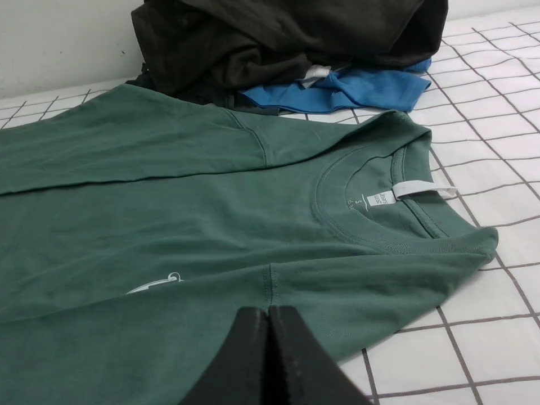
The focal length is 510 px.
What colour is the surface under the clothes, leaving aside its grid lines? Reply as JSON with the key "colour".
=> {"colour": "white"}
Please report the distance between the lens and the spot at (422, 79). (in centimeters) Just the number.
=> 55.2
How much further from the camera does the spot at (221, 88) appear to be than the spot at (331, 378)? (in centimeters) Just the number.
=> 51.3
Let me check the distance from the spot at (484, 55) to the collar at (358, 237). (in centimeters) Just the number.
=> 36.6
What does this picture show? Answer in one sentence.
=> A green garment is spread out on a white surface with a grid of dark lines, with black and blue cloth piled behind it.
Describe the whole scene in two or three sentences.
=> A green garment, which looks like a shirt, lies loosely spread across a white surface marked with dark grid lines, with a white tag and a small white logo visible on it. Behind it is a heap of black cloth with some blue cloth beside it. A dark, pointed gripper part reaches in from the bottom edge of the photo.
